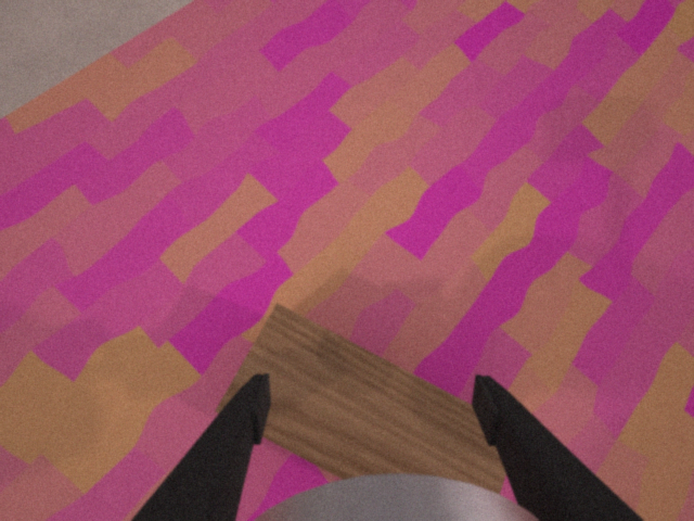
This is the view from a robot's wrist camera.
- camera depth of the surface at 639,482: 25 centimeters.
- camera-to-block at pixel 361,408 distance: 19 centimeters.
- farthest of the surface at 5,183 and the surface at 21,102: The surface at 21,102.
- distance camera to the surface at 478,361: 26 centimeters.
